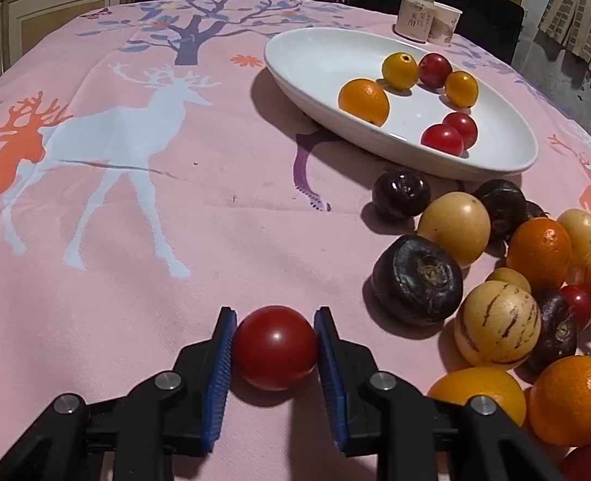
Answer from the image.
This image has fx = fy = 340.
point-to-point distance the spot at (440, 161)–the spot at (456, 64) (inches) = 16.7
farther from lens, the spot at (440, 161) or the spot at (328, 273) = spot at (440, 161)
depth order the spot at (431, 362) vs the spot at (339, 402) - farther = spot at (431, 362)
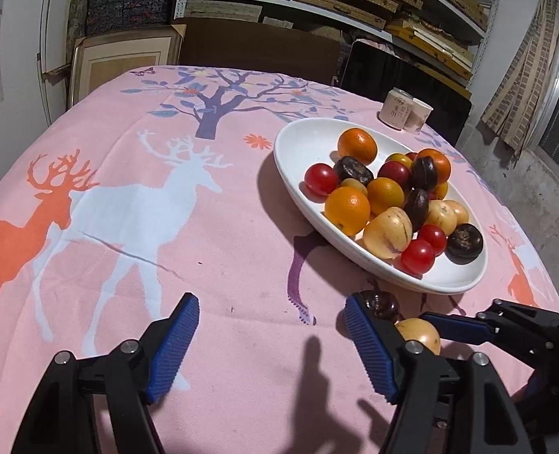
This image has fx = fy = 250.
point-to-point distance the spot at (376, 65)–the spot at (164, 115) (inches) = 50.1
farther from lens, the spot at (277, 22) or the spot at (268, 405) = spot at (277, 22)
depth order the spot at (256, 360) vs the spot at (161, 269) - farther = spot at (161, 269)
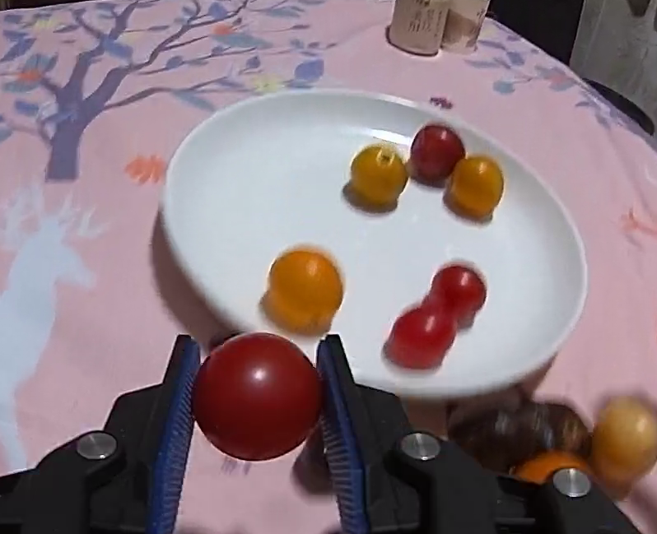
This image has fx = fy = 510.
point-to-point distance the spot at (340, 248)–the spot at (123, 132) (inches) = 7.5
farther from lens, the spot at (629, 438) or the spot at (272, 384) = spot at (629, 438)
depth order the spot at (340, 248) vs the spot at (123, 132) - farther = spot at (123, 132)
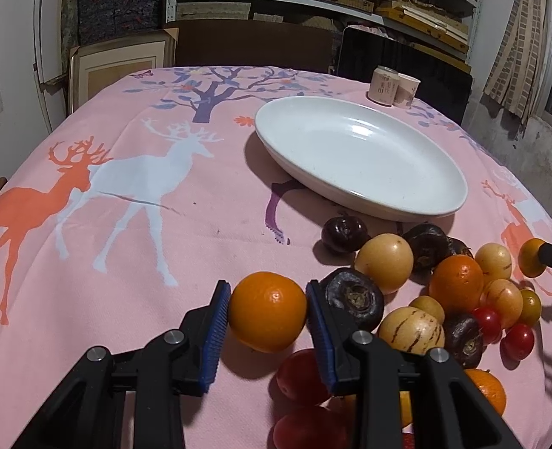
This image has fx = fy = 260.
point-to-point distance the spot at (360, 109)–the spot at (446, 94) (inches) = 59.8
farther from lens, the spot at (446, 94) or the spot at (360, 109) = spot at (446, 94)
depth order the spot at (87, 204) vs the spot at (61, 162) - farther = spot at (61, 162)
